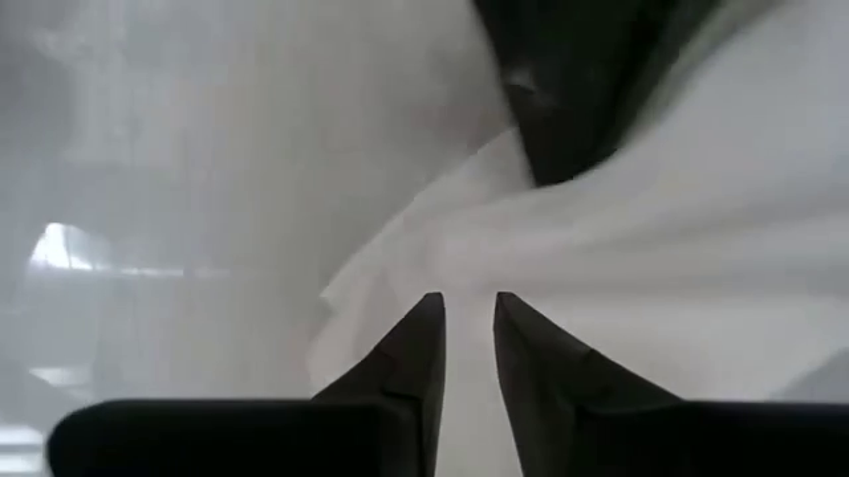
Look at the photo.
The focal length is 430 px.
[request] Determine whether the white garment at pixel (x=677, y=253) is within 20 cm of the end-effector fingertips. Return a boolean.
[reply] True
